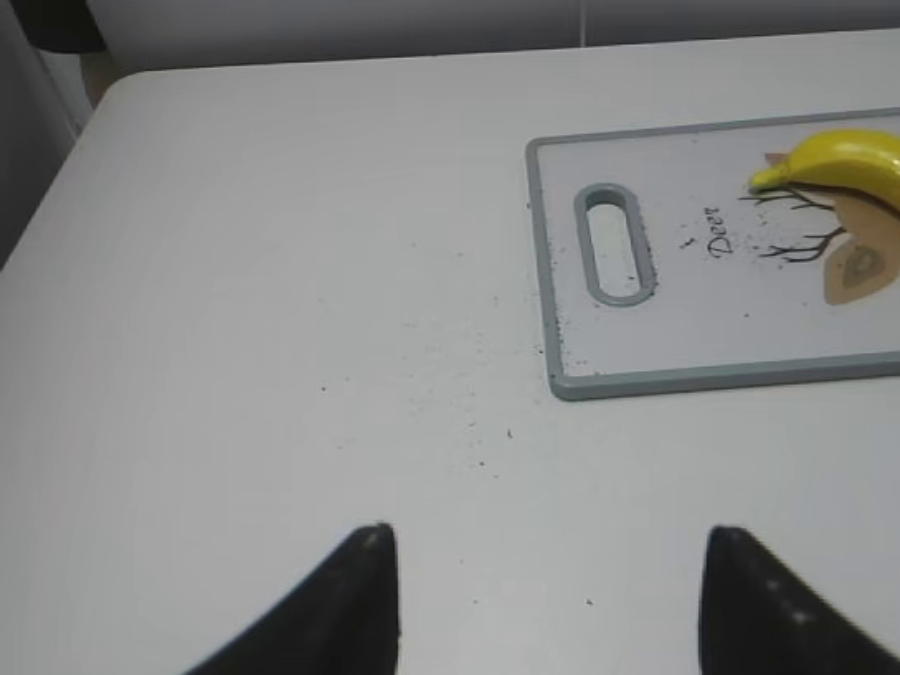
fingers to the board near (661, 354) forward along the gripper's axis: 305 millimetres
the board near (661, 354) lateral offset from jaws: 64 millimetres right
